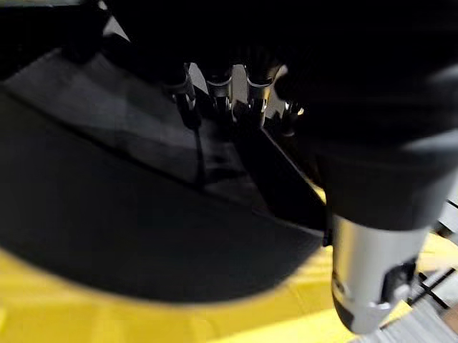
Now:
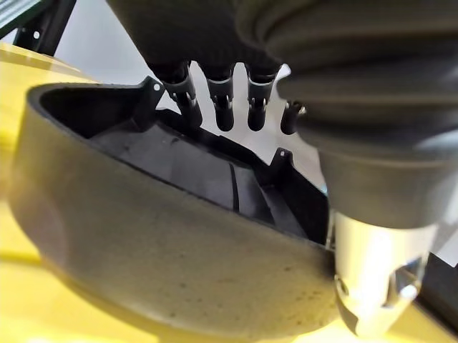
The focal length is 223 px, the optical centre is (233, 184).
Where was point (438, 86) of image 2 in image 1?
on the gripper
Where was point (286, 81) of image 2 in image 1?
on the gripper
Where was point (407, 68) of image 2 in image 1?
on the gripper
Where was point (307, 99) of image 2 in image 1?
on the gripper
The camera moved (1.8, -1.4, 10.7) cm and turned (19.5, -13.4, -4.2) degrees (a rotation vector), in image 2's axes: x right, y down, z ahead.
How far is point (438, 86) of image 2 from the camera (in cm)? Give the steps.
Match in image 1: it moves with the camera, so can't triangulate
Depth ≈ 4.8 cm
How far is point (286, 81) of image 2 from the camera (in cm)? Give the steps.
Match in image 1: it moves with the camera, so can't triangulate
Depth ≈ 6.5 cm
